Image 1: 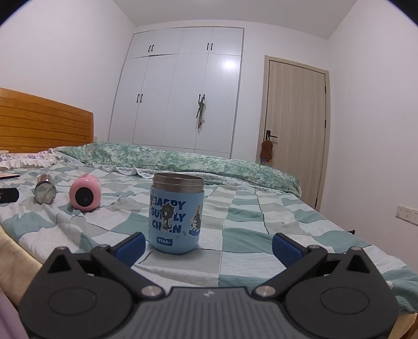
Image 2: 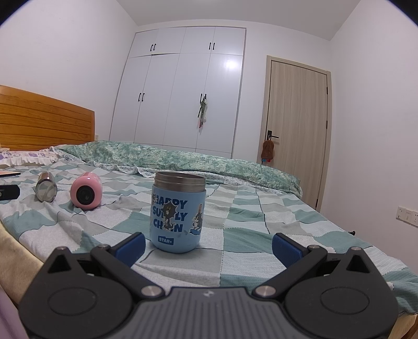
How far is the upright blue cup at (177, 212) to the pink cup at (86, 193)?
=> ~26 cm
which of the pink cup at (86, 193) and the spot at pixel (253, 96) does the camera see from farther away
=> Probably the spot at pixel (253, 96).
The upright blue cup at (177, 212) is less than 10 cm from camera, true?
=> no
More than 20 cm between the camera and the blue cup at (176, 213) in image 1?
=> yes
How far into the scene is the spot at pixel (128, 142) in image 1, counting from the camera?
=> The spot at pixel (128, 142) in image 1 sits about 239 cm away.
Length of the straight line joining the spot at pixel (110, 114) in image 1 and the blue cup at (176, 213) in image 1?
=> 272 cm
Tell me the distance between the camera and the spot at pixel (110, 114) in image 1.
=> Somewhere near 235 cm.
